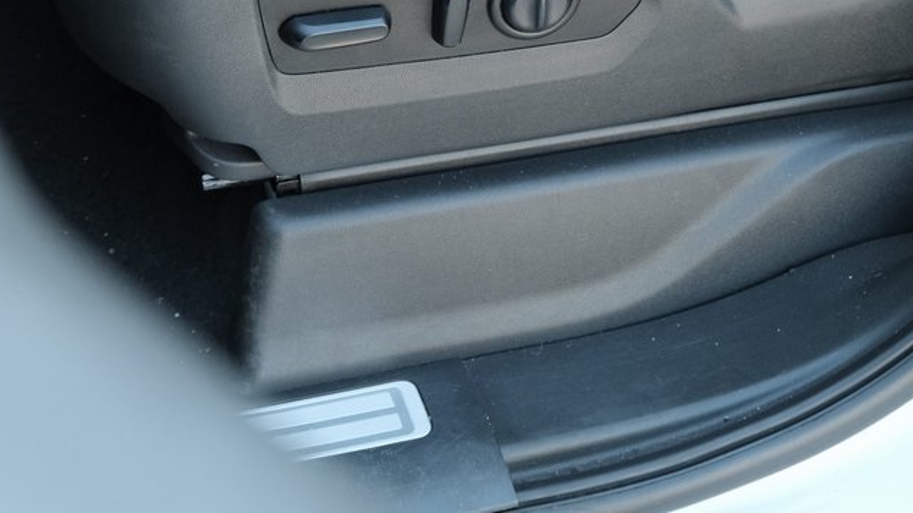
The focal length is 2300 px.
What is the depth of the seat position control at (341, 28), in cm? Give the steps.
Edges: (279, 36), (390, 23)
Actual span ≈ 6.1 cm
Span in pixels = √((390 − 279)² + (36 − 23)²) = 112 px
Distance from the camera = focal length × actual span ÷ span in pixels = 2300 × 6.1 ÷ 112 = 125.3 cm
